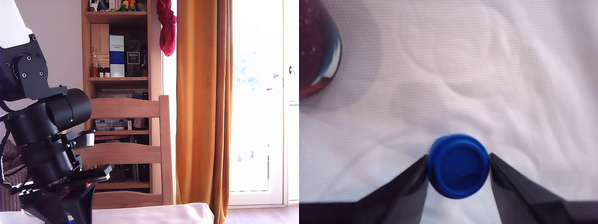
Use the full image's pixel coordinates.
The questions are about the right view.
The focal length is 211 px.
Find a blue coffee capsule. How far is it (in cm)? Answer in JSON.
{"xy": [458, 165], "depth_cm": 10.8}
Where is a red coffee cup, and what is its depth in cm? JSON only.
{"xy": [317, 46], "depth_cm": 9.9}
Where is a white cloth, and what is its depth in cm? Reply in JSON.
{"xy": [495, 69], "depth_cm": 17.7}
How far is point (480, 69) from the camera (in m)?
0.174
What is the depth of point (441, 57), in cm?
16.6
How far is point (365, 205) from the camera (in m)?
0.061
